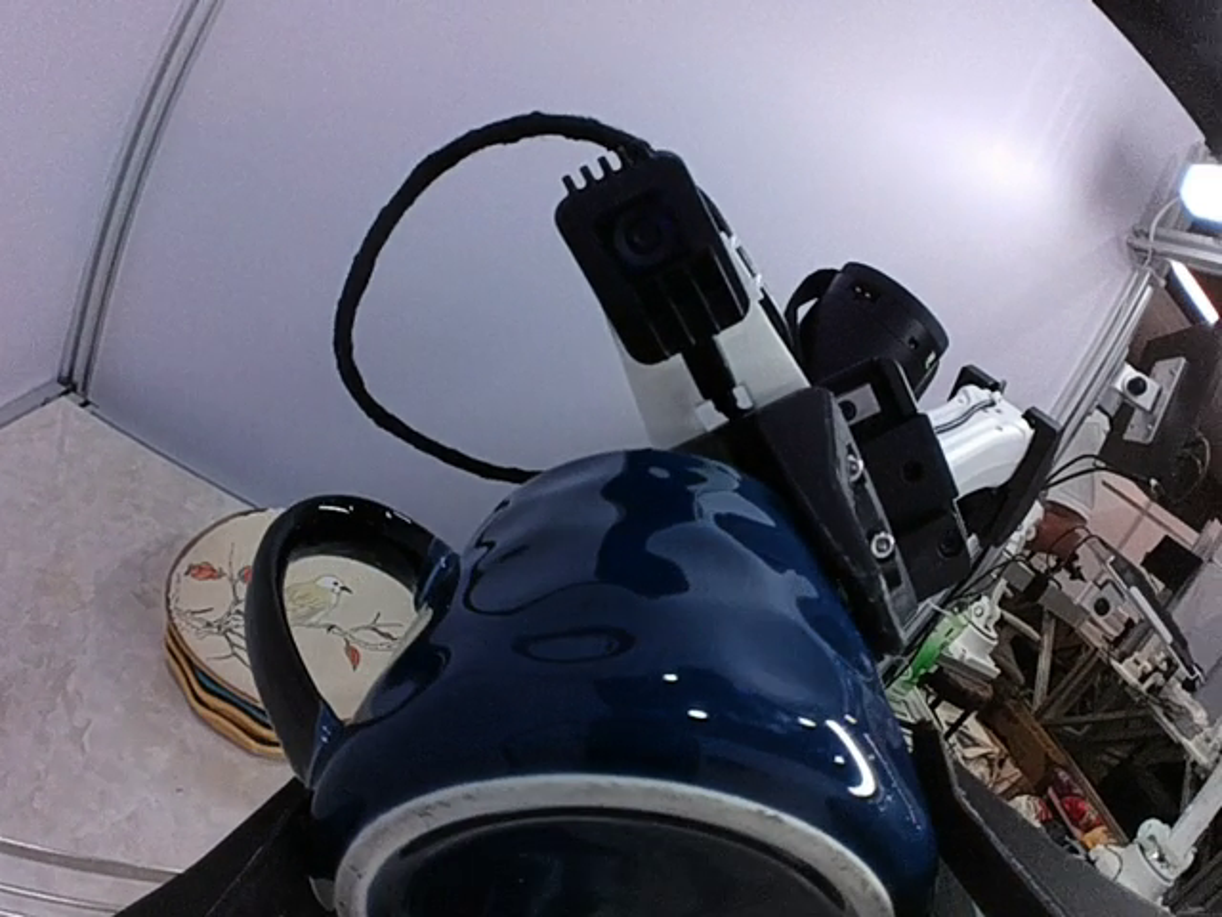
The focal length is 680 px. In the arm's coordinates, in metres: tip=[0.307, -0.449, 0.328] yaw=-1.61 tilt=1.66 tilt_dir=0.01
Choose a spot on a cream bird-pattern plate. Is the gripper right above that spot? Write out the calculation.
Cream bird-pattern plate: pixel (354, 616)
Going straight down, the gripper lands at: (621, 794)
Error right in the image ≈ -0.080 m
Error up in the image ≈ 0.326 m
Image right, in the arm's axes = (cos(yaw), sin(yaw)) = (cos(-1.61), sin(-1.61)) = (-0.039, -0.999)
Image up, in the arm's axes = (-sin(yaw), cos(yaw)) = (0.999, -0.039)
Move = error right × image right + error up × image up = -0.080 × (-0.039, -0.999) + 0.326 × (0.999, -0.039) = (0.329, 0.067) m
New position = tip + move = (0.307, -0.449) + (0.329, 0.067) = (0.636, -0.382) m
Length of the move = √(0.329² + 0.067²) = 0.336 m
Lined up (within 0.02 m)? 0.336 ≥ 0.02, so no
